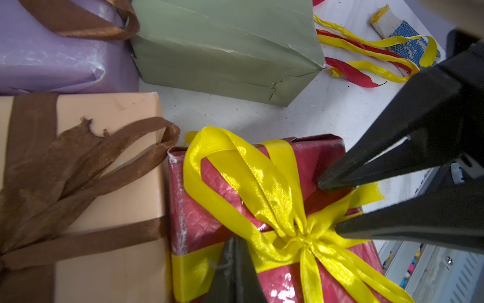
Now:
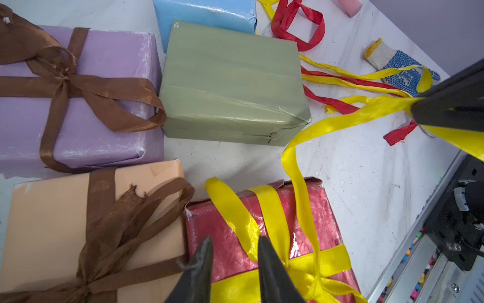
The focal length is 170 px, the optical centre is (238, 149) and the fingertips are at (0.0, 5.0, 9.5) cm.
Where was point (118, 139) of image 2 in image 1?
[60, 46]
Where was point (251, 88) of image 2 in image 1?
[254, 18]
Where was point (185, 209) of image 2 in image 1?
[168, 154]
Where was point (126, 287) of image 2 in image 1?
[70, 260]
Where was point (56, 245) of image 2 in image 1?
out of view
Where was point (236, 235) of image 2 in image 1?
[238, 193]
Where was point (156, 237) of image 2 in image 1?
[122, 190]
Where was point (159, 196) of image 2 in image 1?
[127, 134]
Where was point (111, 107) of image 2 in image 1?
out of view
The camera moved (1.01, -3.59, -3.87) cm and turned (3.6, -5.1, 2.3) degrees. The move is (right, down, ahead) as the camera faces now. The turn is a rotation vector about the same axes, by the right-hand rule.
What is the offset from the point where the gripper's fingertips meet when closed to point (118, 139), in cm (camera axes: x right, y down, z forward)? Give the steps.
Same point in image 1: (60, 46)
Lens distortion: small
Corrected for the turn = (60, 46) rotated by (-3.6, 5.1, -2.3) degrees = (91, 74)
Parallax in y = 74 − 139 = -65 px
Pixels from centre = 74 − 149 = -75 px
Depth = (focal length × move down − pixels from centre × move ahead) ÷ parallax = (170 × (-3.59) − (-75) × (-3.87)) ÷ (-65) = (-610.3 − 290.25) ÷ (-65) = -900.55 ÷ (-65) = 13.9 cm
Right of the camera = (x − centre x) × depth ÷ focal length = (118 − 238) × 13.9 ÷ 170 = -9.8 cm
Down from the camera = (y − centre y) × depth ÷ focal length = (139 − 149) × 13.9 ÷ 170 = -0.8 cm
Offset = (right, down, depth) − fingertips = (-9.8, -0.8, 13.9) − (0.0, 5.0, 9.5) = (-9.8, -5.8, 4.4) cm
Is that point where the fingertips would close? no
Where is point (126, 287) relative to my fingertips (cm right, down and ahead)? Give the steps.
Same point in image 1: (70, 260)
Lens distortion: small
Corrected for the turn = (70, 260) rotated by (-3.6, 5.1, -2.3) degrees = (96, 272)
Parallax in x = 96 − 126 = -30 px
Pixels from centre = 96 − 238 = -142 px
Depth = (focal length × move right − pixels from centre × move ahead) ÷ parallax = (170 × 1.01 − (-142) × (-3.87)) ÷ (-30) = (171.7 − 549.54) ÷ (-30) = -377.84 ÷ (-30) = 12.6 cm
Right of the camera ≈ -8.3 cm
Down from the camera ≈ 9.6 cm
Offset = (right, down, depth) − fingertips = (-8.3, 9.6, 12.6) − (0.0, 5.0, 9.5) = (-8.3, 4.6, 3.1) cm
Is that point where the fingertips would close? no
